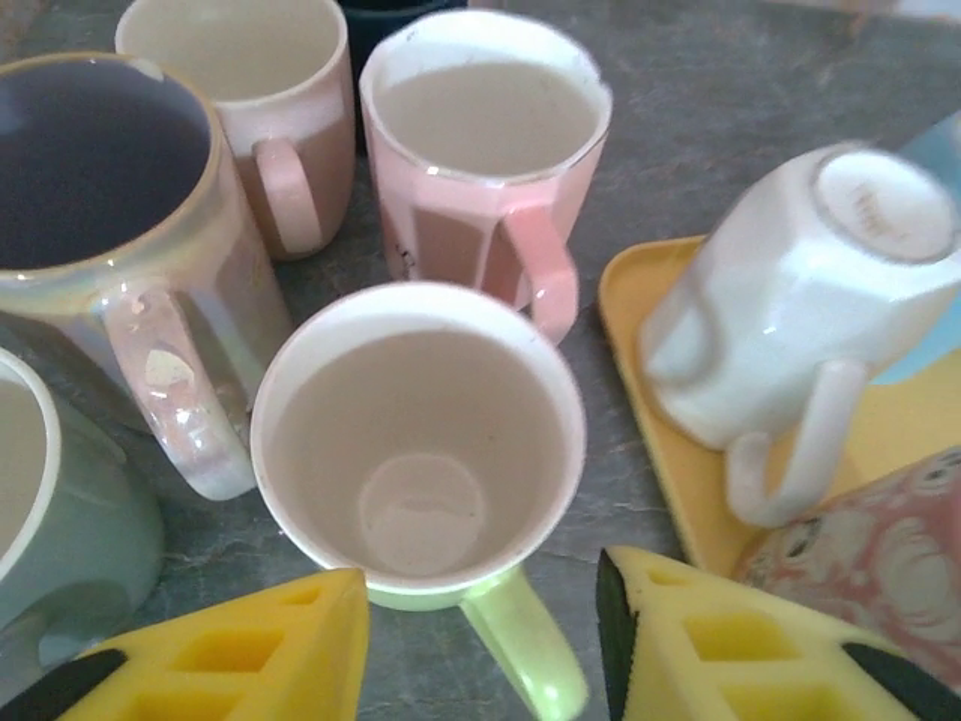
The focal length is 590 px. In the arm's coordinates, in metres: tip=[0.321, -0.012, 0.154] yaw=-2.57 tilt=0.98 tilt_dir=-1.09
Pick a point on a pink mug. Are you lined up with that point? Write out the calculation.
Pink mug: at (485, 105)
Where the gripper would land if lowered straight down: (455, 620)
Gap right in the picture ~ 0.007 m
Gap up in the picture ~ 0.167 m
Picture right, in the arm's axes = (cos(yaw), sin(yaw)) = (cos(-2.57), sin(-2.57)) = (-0.841, -0.541)
Picture up, in the arm's axes = (-sin(yaw), cos(yaw)) = (0.541, -0.841)
Move = gap right * picture right + gap up * picture up = 0.007 * (-0.841, -0.541) + 0.167 * (0.541, -0.841) = (0.084, -0.144) m
Goal = tip + move = (0.321, -0.012) + (0.084, -0.144) = (0.405, -0.156) m
Length of the move = sqrt(0.084**2 + (-0.144)**2) = 0.167 m
Lined up (within 0.02 m)? 0.167 >= 0.02, so no
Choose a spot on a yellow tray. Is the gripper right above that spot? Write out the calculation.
Yellow tray: at (906, 421)
Where the gripper would land if lowered straight down: (455, 620)
Gap right in the picture ~ 0.214 m
Gap up in the picture ~ 0.094 m
Picture right, in the arm's axes = (cos(yaw), sin(yaw)) = (cos(-2.57), sin(-2.57)) = (-0.841, -0.541)
Picture up, in the arm's axes = (-sin(yaw), cos(yaw)) = (0.541, -0.841)
Move = gap right * picture right + gap up * picture up = 0.214 * (-0.841, -0.541) + 0.094 * (0.541, -0.841) = (-0.129, -0.195) m
Goal = tip + move = (0.321, -0.012) + (-0.129, -0.195) = (0.192, -0.207) m
Length of the move = sqrt((-0.129)**2 + (-0.195)**2) = 0.234 m
Lined up (within 0.02 m)? 0.234 >= 0.02, so no
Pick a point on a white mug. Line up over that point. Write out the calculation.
White mug: at (829, 271)
Where the gripper would land if lowered straight down: (455, 620)
Gap right in the picture ~ 0.107 m
Gap up in the picture ~ 0.092 m
Picture right, in the arm's axes = (cos(yaw), sin(yaw)) = (cos(-2.57), sin(-2.57)) = (-0.841, -0.541)
Picture up, in the arm's axes = (-sin(yaw), cos(yaw)) = (0.541, -0.841)
Move = gap right * picture right + gap up * picture up = 0.107 * (-0.841, -0.541) + 0.092 * (0.541, -0.841) = (-0.040, -0.135) m
Goal = tip + move = (0.321, -0.012) + (-0.040, -0.135) = (0.281, -0.147) m
Length of the move = sqrt((-0.040)**2 + (-0.135)**2) = 0.141 m
Already lined up (within 0.02 m)? 0.141 >= 0.02, so no
